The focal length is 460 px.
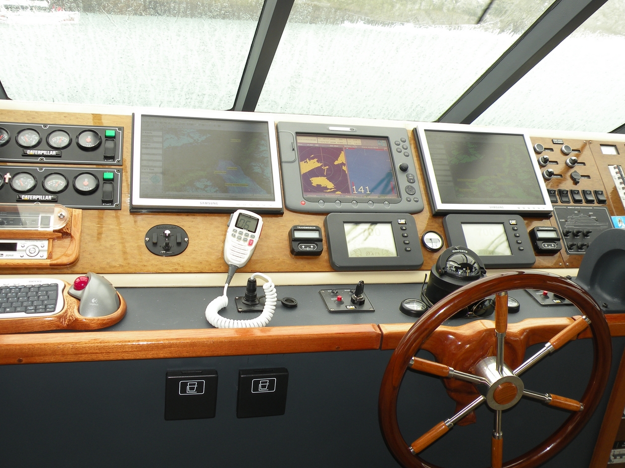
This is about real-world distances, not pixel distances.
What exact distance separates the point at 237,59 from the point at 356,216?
1.63 metres

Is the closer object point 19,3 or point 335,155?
point 335,155

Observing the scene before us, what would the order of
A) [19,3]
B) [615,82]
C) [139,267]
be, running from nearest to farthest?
[139,267]
[19,3]
[615,82]

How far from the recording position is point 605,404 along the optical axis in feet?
4.63

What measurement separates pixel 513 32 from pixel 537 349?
2129 mm

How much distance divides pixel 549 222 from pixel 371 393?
1026mm

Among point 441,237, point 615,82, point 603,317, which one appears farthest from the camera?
point 615,82

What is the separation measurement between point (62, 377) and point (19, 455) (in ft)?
0.79

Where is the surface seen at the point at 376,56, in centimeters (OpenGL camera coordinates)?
(40, 111, -289)

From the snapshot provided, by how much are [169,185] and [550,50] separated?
93.2 inches

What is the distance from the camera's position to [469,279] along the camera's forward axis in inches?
47.5

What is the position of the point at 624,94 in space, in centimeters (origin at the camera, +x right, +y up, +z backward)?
(238, 107, -349)

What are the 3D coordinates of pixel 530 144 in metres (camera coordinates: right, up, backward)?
(0.89, 0.36, -1.87)

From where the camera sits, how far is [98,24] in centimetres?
241

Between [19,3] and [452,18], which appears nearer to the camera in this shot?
[19,3]

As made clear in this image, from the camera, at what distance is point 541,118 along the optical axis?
12.3 feet

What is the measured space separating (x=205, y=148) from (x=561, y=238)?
4.39 feet

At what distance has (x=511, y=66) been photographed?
9.30ft

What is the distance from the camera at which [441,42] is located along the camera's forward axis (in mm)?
2843

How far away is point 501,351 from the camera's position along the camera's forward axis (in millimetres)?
997

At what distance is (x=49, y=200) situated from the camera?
1370 millimetres

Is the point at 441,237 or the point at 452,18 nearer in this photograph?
the point at 441,237

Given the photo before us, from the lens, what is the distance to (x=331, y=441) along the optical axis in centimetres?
126
